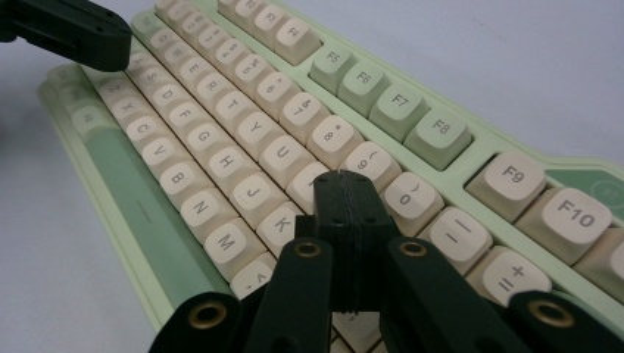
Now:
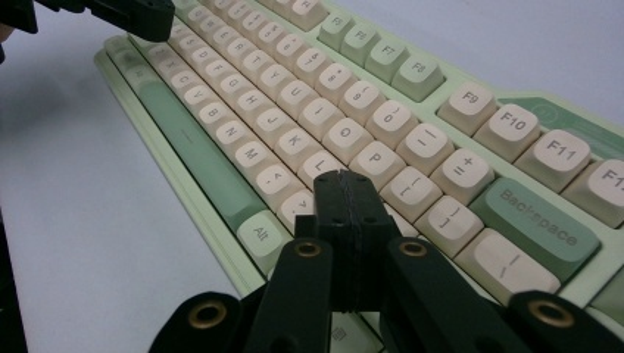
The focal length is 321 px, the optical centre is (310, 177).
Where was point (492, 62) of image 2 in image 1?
[517, 100]
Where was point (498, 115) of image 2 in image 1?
[554, 203]
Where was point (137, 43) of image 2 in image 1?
[89, 75]
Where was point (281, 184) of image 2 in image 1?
hidden
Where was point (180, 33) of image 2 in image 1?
[140, 63]
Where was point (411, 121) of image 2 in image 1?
[435, 203]
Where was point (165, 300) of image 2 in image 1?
out of view
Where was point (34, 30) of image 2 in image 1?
out of view
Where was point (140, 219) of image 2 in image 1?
[91, 310]
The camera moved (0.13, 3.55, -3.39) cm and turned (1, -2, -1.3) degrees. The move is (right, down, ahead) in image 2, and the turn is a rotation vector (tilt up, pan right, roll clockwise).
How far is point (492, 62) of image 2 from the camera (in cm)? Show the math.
Match in image 1: (517, 100)
Lens distortion: small
Corrected for the turn = (517, 100) rotated by (-1, 2, 1.3) degrees = (534, 109)
Parallax in y = 109 - 62 = 47 px
Pixels from centre = 109 - 177 = -68 px
Depth = (focal length × move down - pixels from centre × move ahead) / parallax = (321 × 3.55 - (-68) × (-3.39)) / 47 = (1139.55 - 230.52) / 47 = 909.03 / 47 = 19.3 cm
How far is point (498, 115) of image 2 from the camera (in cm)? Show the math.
Match in image 1: (554, 203)
Lens distortion: small
Corrected for the turn = (554, 203) rotated by (-1, 2, 1.3) degrees = (572, 215)
Parallax in y = 215 - 115 = 100 px
Pixels from centre = 215 - 177 = 38 px
Depth = (focal length × move down - pixels from centre × move ahead) / parallax = (321 × 3.55 - 38 × (-3.39)) / 100 = (1139.55 - (-128.82)) / 100 = 1268.37 / 100 = 12.7 cm
